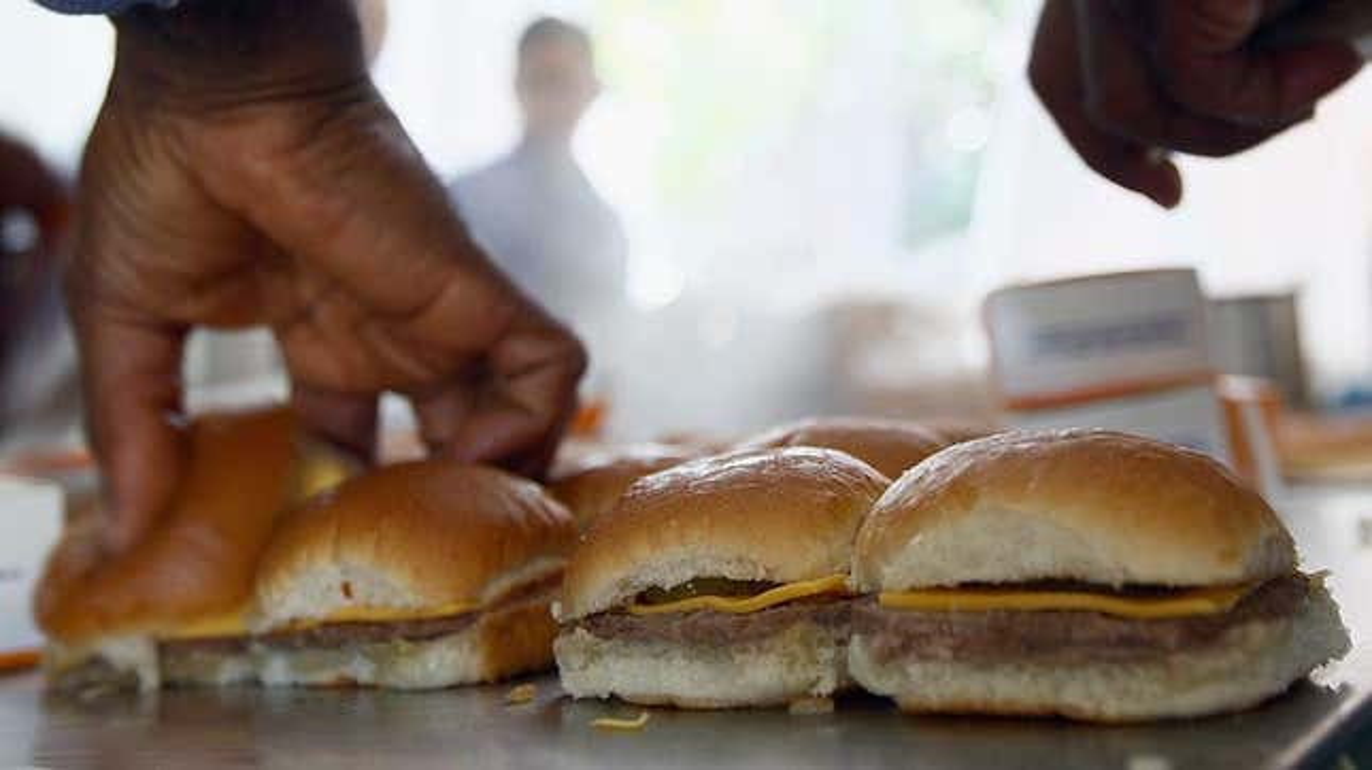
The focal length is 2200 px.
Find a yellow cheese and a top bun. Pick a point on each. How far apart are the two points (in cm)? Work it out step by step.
Yellow cheese: pixel (1068, 603), depth ≈ 32.7 cm
Top bun: pixel (1071, 515), depth ≈ 32.7 cm
Gap across the image ≈ 1.3 cm
Depth gap = 32.7 − 32.7 = 0.0 cm
Total distance = √(gap across the image² + depth gap²) = √(1.3² + 0.0²) = 1.3 cm
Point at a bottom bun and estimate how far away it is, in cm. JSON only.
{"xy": [1122, 681], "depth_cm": 32.1}
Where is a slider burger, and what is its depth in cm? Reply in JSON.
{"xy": [1083, 586], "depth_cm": 33.1}
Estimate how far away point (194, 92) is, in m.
0.414
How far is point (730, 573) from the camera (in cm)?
35.9
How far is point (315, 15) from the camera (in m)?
0.417
